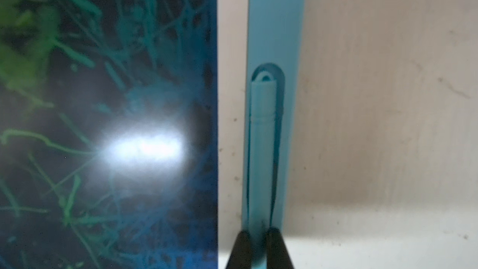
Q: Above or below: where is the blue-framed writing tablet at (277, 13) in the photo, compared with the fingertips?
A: above
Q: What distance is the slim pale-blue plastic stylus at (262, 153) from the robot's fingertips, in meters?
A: 0.035 m
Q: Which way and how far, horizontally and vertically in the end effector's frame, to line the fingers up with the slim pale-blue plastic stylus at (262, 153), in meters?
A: right: 0.003 m; up: 0.034 m
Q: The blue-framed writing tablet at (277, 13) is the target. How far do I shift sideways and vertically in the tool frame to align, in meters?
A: right: 0.007 m; up: 0.076 m
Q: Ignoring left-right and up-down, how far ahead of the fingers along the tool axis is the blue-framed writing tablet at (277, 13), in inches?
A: 0.6 in
